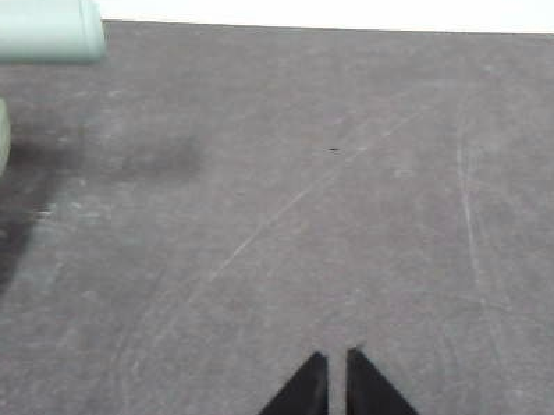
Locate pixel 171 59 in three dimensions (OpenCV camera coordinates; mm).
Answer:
(-96, -136, 593)

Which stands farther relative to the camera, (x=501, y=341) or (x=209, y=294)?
(x=209, y=294)

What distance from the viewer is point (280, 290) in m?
0.319

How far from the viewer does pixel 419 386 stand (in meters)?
0.266

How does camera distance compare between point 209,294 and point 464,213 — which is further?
point 464,213

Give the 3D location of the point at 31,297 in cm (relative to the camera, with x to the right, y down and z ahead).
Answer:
(-11.7, 4.3, 31.3)

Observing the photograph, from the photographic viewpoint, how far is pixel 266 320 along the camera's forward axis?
300 mm

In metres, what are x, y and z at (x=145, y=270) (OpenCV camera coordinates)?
(-0.067, 0.033, 0.330)

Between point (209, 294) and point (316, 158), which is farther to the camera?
point (316, 158)

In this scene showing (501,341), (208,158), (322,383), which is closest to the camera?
(322,383)

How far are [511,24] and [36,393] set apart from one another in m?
0.621

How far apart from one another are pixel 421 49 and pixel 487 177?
26.6 cm

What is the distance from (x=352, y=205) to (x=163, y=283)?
12.9 centimetres

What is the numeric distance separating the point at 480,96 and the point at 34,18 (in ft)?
1.237

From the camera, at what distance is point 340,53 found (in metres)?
0.622

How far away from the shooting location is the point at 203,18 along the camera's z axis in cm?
68.9

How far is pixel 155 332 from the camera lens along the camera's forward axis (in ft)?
0.964

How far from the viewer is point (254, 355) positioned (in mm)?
281

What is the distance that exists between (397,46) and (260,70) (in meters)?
0.163

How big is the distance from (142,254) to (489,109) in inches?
12.75

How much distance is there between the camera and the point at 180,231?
0.360m

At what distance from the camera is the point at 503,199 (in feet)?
1.298

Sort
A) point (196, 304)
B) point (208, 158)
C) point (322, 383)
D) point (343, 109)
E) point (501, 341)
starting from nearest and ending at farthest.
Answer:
point (322, 383), point (501, 341), point (196, 304), point (208, 158), point (343, 109)
